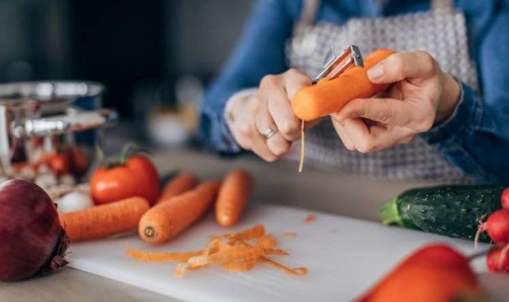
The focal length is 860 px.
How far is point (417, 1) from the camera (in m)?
1.218
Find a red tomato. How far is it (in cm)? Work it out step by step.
Position in the image: (126, 181)
Edge pixels: (90, 187), (158, 175)
Span in pixels = √((158 - 90)² + (187 - 175)²) = 69 px
Real span ≈ 8.1 cm
Depth = focal length × real span / span in pixels = 860 × 8.1 / 69 = 101.0 cm
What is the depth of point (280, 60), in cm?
134.7
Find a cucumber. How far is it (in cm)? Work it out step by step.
Position in the image: (444, 209)
Edge pixels: (378, 212), (501, 205)
Span in pixels = √((501 - 378)² + (212 - 205)²) = 123 px
Real span ≈ 13.0 cm
Depth = focal length × real span / span in pixels = 860 × 13.0 / 123 = 90.9 cm
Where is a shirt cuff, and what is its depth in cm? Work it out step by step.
Position in the image: (458, 118)
Edge pixels: (432, 143), (479, 97)
Span in pixels = √((479 - 432)² + (143 - 97)²) = 66 px
Real span ≈ 7.5 cm
Depth = focal length × real span / span in pixels = 860 × 7.5 / 66 = 97.7 cm
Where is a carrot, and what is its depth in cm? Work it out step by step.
Position in the image: (339, 90)
Edge pixels: (295, 113), (393, 52)
Span in pixels = √((393 - 295)² + (113 - 52)²) = 115 px
Real span ≈ 10.9 cm
Depth = focal length × real span / span in pixels = 860 × 10.9 / 115 = 81.5 cm
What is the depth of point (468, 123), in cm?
98.9
